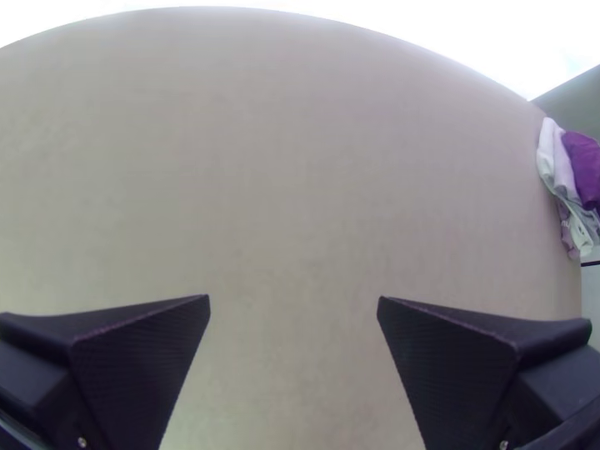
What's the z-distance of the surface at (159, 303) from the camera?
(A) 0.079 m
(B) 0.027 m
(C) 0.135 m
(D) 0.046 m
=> A
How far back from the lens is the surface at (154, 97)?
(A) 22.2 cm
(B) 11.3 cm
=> A
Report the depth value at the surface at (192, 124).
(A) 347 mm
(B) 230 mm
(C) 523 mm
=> B
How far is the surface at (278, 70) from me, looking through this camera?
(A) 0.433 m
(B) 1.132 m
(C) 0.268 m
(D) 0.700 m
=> C
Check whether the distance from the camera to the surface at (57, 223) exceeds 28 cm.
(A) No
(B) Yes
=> A
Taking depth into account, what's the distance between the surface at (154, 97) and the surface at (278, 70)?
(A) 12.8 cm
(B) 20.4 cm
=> A
